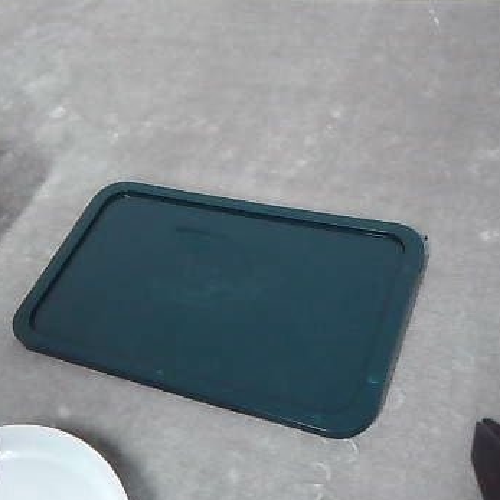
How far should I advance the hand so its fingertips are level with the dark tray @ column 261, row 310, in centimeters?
Something like 29.4 cm.

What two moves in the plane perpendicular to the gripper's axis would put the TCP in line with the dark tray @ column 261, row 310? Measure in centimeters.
The sideways and vertical offset from the gripper's axis to the dark tray @ column 261, row 310 is 1.8 cm to the right and 10.0 cm down.

